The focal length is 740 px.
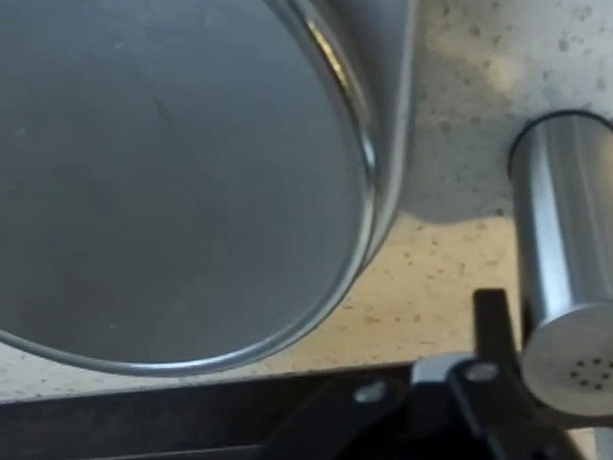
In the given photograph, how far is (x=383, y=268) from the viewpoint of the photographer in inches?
9.73

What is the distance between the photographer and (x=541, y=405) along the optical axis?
157 millimetres

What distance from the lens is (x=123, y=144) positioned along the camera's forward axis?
0.18 meters

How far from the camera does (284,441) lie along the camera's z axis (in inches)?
4.26

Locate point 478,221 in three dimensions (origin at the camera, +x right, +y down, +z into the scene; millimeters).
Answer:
(54, -3, 229)

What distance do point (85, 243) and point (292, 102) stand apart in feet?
0.23

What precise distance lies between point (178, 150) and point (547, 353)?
0.10m

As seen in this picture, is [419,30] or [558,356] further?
[419,30]

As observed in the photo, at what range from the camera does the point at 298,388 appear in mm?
278

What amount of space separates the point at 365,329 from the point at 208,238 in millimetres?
88

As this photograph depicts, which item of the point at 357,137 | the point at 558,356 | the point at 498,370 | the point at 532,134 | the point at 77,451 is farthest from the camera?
the point at 77,451

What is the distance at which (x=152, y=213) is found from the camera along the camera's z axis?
19.6cm

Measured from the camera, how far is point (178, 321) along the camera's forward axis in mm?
217

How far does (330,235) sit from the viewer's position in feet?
0.62

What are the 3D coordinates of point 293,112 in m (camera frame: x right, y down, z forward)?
(-0.002, -0.026, 0.171)

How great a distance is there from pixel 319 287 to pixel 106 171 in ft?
0.19

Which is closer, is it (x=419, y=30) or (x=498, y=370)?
(x=498, y=370)
